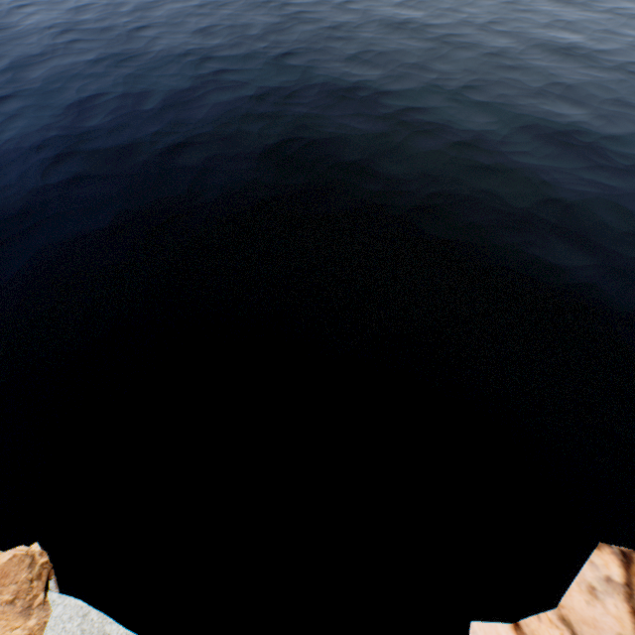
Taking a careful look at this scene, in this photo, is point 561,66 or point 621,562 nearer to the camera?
point 621,562

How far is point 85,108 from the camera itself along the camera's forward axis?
29.3m

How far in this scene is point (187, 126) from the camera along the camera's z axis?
27797 millimetres

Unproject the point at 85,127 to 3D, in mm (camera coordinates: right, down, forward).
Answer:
(-20089, -16476, 27531)

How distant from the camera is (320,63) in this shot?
114ft

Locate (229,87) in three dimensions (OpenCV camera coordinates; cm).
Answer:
(-876, -2291, 3167)

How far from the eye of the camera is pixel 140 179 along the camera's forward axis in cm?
2383

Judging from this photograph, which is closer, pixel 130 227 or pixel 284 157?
pixel 130 227

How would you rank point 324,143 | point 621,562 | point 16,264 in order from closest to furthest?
1. point 621,562
2. point 16,264
3. point 324,143

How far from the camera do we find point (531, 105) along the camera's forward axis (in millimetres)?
30172

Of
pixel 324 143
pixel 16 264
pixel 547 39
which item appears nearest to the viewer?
pixel 16 264

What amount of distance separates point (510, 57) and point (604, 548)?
1835 inches

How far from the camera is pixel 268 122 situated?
28.2 m

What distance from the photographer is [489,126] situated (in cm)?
2817

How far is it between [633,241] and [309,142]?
2420cm

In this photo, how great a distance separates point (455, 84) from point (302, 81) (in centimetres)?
1568

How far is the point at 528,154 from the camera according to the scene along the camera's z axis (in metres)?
26.0

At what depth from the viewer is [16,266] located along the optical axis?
19.3 meters

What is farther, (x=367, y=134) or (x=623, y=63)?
(x=623, y=63)

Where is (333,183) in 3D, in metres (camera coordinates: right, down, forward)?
(1.22, -10.06, 23.75)

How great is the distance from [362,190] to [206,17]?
40.1 m

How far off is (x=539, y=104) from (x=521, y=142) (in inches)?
297

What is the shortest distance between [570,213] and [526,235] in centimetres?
439
